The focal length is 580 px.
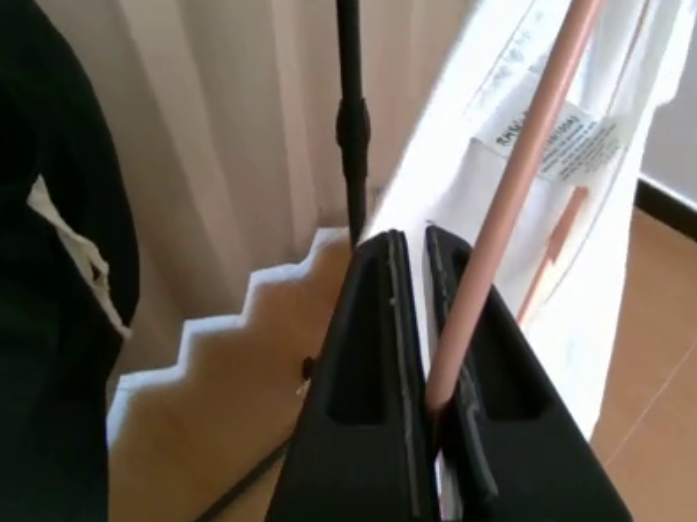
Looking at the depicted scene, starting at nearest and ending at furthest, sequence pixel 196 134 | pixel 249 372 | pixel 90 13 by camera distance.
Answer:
pixel 90 13 < pixel 196 134 < pixel 249 372

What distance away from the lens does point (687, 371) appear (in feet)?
3.83

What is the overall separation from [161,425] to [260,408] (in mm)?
194

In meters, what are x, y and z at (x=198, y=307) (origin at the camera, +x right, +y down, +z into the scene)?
(-0.302, 0.094, 1.180)

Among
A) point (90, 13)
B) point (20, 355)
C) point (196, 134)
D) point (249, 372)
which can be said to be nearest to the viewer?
point (20, 355)

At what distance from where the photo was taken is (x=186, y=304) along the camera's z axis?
114.7 cm

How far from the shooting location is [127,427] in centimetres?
113.5

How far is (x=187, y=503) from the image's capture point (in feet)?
3.40

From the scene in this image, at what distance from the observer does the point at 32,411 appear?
349 millimetres

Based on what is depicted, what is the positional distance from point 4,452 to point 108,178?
0.785ft

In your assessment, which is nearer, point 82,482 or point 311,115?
point 82,482

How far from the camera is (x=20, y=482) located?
0.34 m

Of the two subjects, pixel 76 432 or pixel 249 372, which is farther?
pixel 249 372

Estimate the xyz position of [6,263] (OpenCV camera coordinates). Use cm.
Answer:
(-19.3, 0.1, 33.3)

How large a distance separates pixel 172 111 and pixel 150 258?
27.7 centimetres

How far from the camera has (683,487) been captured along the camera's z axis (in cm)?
102.7

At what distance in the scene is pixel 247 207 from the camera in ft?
3.58

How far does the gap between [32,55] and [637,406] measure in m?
1.17

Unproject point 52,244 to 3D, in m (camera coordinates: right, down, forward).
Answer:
(-0.188, -0.011, 0.373)

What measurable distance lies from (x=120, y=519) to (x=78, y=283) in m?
0.80

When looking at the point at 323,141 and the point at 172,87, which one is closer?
the point at 172,87

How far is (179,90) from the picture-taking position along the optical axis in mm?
839

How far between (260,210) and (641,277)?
89.0cm
